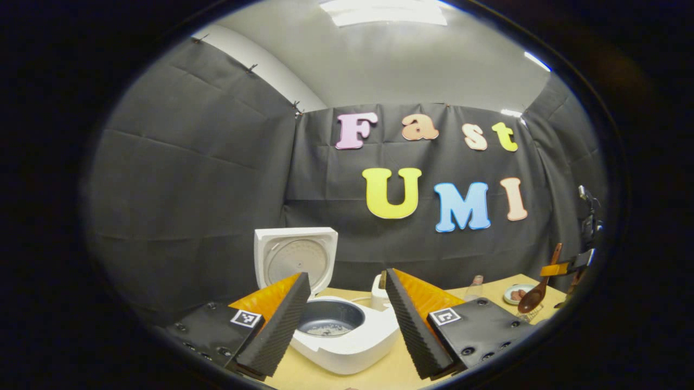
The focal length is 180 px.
**For my depth test, please say which of the spot at (312, 162) and the spot at (428, 175) is the farther object. Tell me briefly.**
The spot at (312, 162), it's more distant.

**Given 900 millimeters, is the spot at (323, 164) nearer the camera than that? Return a boolean.**
false

**If you stretched a string from the spot at (428, 175) straight to the spot at (323, 164), how long would it be? Tell me briefly.**
Just about 688 millimeters.

**The spot at (429, 254) or the spot at (342, 203): which one is nearer the camera? Tell me briefly.**
Looks like the spot at (429, 254).

**Please tell me the depth of the spot at (327, 214) as seen from the camera. Tell me briefly.**
1057 millimeters from the camera.

**How far from the camera would you say the spot at (434, 127) is? Tell me briefly.**
Depth: 996 millimeters.

